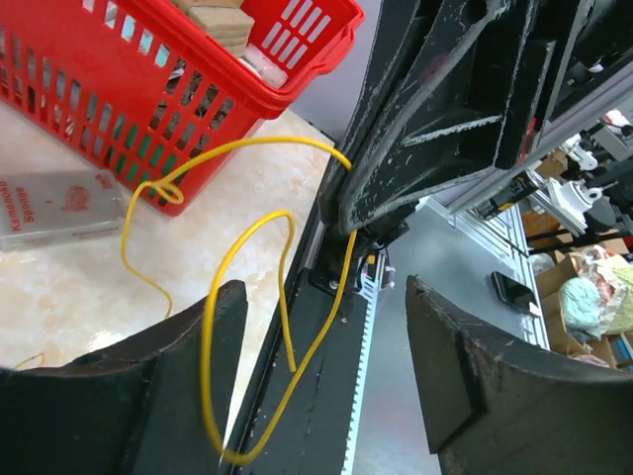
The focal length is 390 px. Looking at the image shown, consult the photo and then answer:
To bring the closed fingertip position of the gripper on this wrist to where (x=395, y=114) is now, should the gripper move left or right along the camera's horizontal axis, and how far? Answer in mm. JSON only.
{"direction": "right", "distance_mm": 23}

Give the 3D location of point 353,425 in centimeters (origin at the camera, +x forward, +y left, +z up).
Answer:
(45.8, -3.8, -22.2)

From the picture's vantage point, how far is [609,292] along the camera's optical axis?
220.5 centimetres

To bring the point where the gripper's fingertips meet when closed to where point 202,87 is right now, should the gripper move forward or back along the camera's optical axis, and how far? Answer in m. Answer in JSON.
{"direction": "forward", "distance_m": 0.156}

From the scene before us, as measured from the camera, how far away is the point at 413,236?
2.436ft

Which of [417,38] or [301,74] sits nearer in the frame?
[417,38]

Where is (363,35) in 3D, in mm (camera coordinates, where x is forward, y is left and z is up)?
(656, -71, 347)

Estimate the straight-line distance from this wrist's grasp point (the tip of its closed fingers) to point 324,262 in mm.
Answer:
410

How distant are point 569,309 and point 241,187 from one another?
2329 mm

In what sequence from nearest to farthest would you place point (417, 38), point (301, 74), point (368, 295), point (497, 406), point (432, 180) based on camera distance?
point (497, 406) < point (417, 38) < point (432, 180) < point (301, 74) < point (368, 295)

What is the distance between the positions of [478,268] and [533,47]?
2.413 feet

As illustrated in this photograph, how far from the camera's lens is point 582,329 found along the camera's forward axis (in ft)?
7.262

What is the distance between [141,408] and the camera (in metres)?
0.067

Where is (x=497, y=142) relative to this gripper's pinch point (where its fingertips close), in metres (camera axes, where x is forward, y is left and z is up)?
(0.006, -0.070, 0.058)

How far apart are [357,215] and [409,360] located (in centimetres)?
49.3

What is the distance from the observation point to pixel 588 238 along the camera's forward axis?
190.4cm

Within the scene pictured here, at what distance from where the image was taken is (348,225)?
13.0 cm

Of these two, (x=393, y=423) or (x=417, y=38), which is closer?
(x=417, y=38)

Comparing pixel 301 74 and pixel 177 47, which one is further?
pixel 301 74

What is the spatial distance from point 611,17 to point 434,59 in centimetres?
17.1

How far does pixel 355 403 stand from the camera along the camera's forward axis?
47.5cm

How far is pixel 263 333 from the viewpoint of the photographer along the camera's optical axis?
45.8 cm

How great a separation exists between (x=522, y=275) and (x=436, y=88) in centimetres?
89.7

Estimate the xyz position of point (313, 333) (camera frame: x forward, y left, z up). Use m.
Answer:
(0.493, 0.011, -0.122)

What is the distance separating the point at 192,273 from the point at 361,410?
26.5cm

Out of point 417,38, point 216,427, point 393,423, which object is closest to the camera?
point 216,427

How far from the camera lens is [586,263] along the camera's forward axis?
230.0cm
